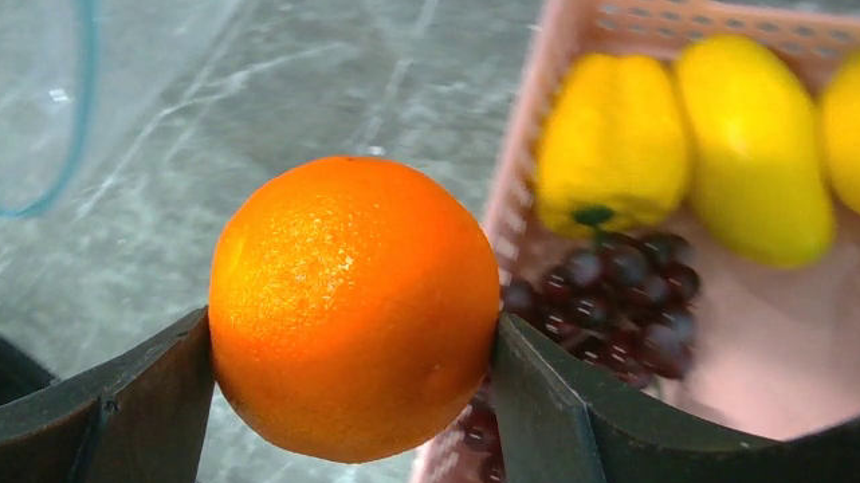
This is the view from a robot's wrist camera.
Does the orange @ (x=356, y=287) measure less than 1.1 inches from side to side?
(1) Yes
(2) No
(2) No
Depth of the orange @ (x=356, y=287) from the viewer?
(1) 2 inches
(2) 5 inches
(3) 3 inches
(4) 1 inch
(2) 5 inches
